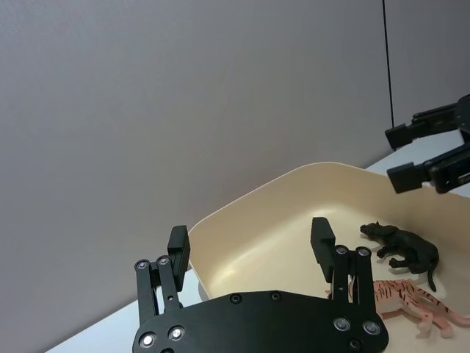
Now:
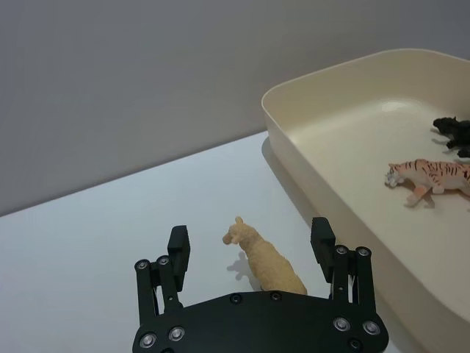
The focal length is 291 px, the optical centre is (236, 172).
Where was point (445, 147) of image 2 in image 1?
[377, 256]
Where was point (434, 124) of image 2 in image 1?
[361, 231]
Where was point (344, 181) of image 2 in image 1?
hidden
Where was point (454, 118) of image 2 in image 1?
[377, 223]
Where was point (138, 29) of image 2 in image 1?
[37, 197]
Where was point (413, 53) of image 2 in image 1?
[323, 164]
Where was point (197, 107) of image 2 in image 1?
[119, 257]
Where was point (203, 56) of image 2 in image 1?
[115, 208]
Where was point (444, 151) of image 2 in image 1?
[378, 261]
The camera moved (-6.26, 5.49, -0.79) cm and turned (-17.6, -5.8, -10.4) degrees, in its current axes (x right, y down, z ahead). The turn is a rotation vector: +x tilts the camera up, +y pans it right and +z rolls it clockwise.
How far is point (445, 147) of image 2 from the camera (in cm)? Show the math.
In image 1: (377, 256)
Lens distortion: small
Without the rotation = (377, 256) rotated by (17.6, 5.8, 10.4) degrees = (397, 193)
Shift in x = 397 - 445 = -48 px
Pixels from centre = 397 - 236 = 161 px
Depth = (focal length * move right - pixels from centre * move ahead) / shift = (291 * (-6.26) - 161 * (-0.79)) / (-48) = (-1821.66 - (-127.19)) / (-48) = -1694.47 / (-48) = 35.3 cm
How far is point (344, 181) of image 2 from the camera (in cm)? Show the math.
In image 1: hidden, so can't triangulate
Estimated depth ≈ 33.5 cm
